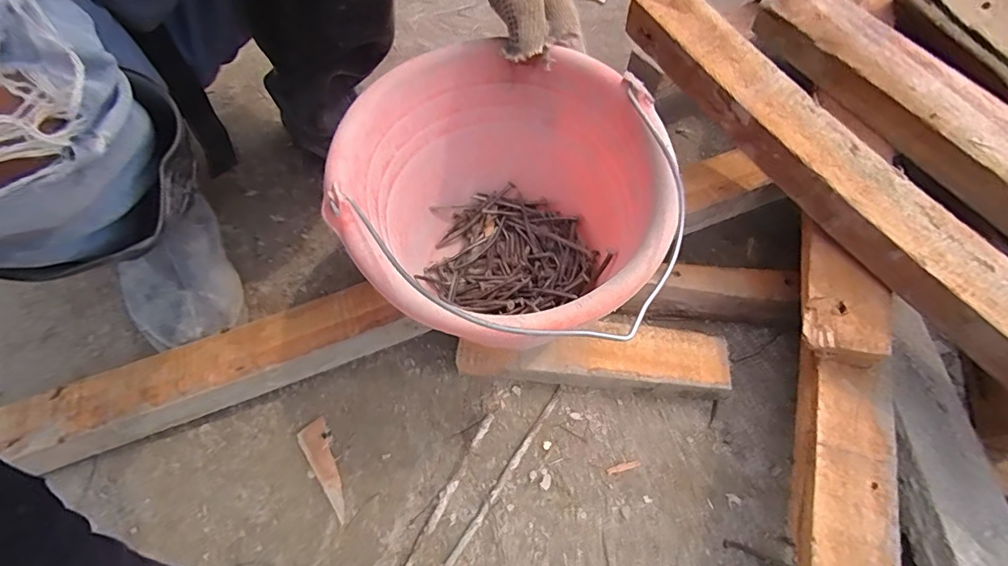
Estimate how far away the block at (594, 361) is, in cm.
47.5
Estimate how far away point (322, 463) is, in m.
0.43
